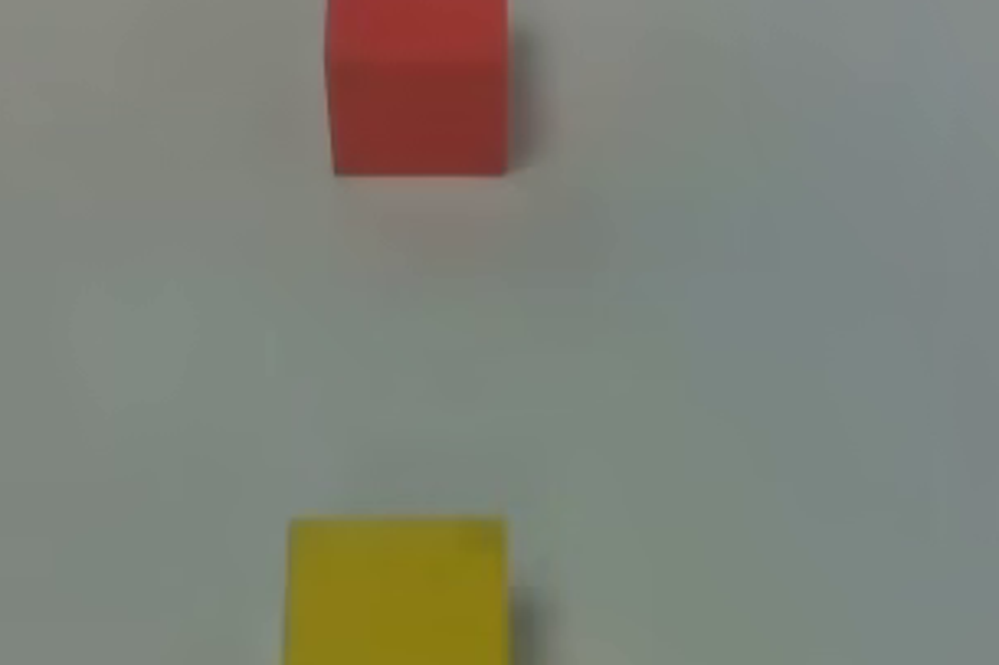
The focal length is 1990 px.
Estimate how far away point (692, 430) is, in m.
0.425
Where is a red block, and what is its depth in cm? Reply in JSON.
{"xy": [417, 44], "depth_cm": 43.1}
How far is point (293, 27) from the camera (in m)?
0.492
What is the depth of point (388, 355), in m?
0.435
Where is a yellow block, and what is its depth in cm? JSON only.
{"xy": [401, 656], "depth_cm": 35.0}
